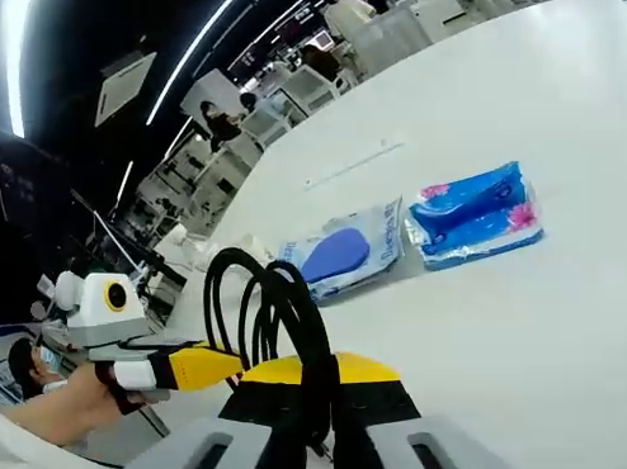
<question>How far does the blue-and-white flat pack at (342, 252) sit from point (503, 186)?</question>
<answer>208 mm</answer>
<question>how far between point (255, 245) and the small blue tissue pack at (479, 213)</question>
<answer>301 mm</answer>
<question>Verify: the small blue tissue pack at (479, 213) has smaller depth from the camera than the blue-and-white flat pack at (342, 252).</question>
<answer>Yep</answer>
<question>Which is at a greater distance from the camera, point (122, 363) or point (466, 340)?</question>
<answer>Point (466, 340)</answer>
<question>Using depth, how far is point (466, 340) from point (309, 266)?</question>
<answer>237 mm</answer>
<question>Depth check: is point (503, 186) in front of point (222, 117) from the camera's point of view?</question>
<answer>Yep</answer>
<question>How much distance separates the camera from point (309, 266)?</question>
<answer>374 mm</answer>
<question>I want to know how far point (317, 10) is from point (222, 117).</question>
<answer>1921 mm</answer>
